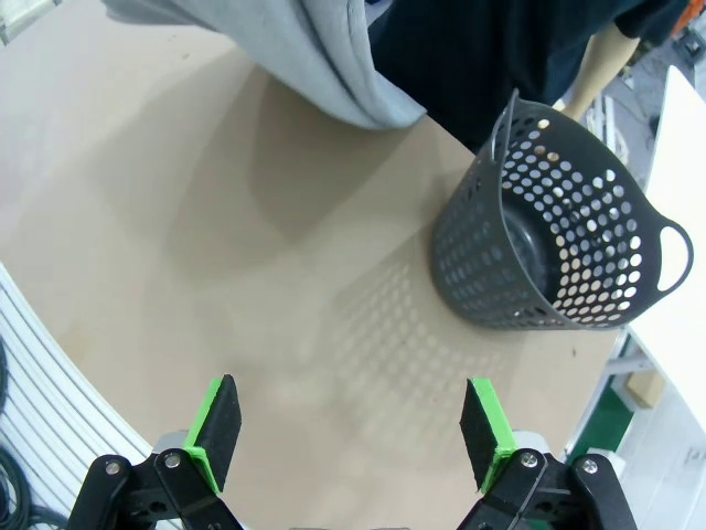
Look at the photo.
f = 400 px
- point [650, 122] z distance from camera: 207.2 cm.
- the basket at [552, 244] depth value: 53.3 cm.
- estimated depth of point [414, 80]: 57.7 cm.
- Euclidean distance the basket at [552, 244] to point [650, 122]: 255.6 cm.
